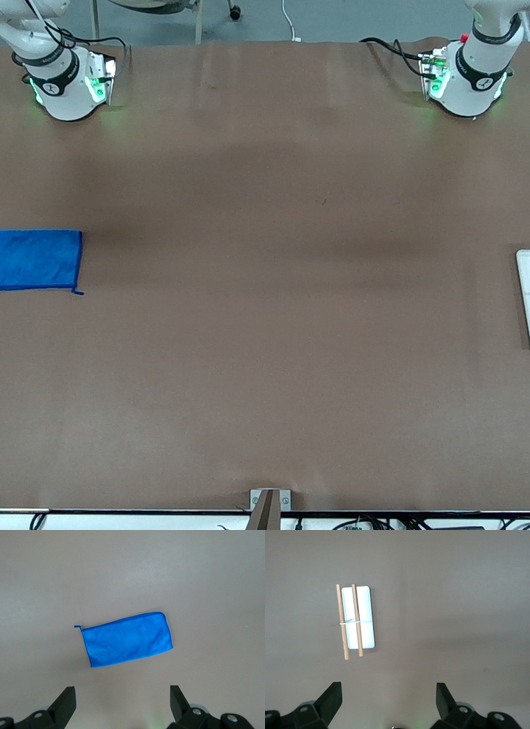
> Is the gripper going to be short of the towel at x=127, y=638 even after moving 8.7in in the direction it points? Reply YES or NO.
YES.
